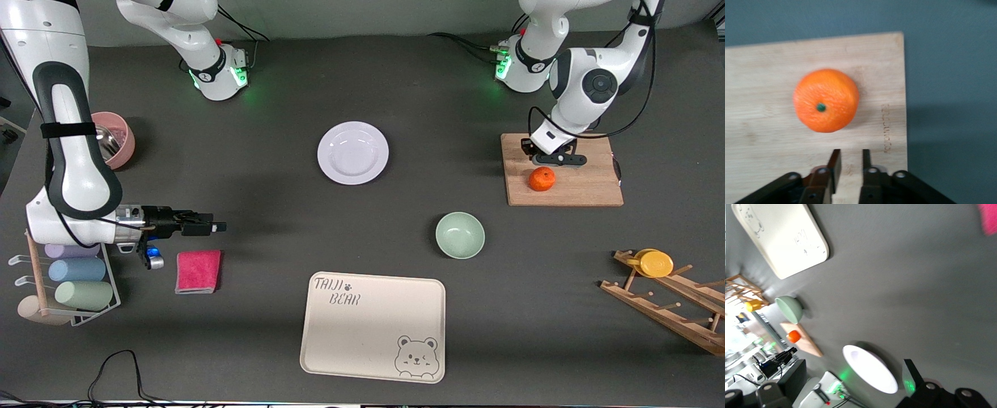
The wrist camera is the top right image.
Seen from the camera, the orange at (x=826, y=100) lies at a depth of 155 mm.
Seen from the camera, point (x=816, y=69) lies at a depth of 203 mm.
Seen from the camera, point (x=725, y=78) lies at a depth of 209 mm.
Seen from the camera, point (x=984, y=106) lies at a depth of 223 mm.
